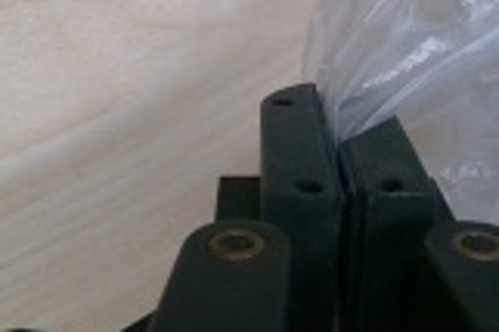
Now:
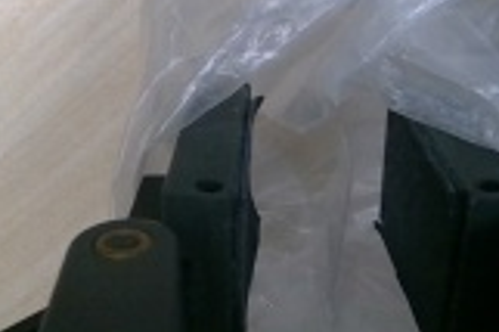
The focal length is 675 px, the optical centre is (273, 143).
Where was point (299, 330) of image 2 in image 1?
out of view
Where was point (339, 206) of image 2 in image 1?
hidden
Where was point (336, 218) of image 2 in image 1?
hidden
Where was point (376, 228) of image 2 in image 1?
out of view
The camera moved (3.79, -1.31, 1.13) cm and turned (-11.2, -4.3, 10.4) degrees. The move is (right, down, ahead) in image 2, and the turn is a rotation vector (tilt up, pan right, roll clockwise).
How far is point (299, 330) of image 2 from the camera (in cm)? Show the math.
Same point in image 1: out of view, so can't triangulate
Depth: about 11.9 cm
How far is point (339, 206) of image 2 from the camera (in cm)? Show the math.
Same point in image 1: hidden, so can't triangulate
Depth: about 12.0 cm
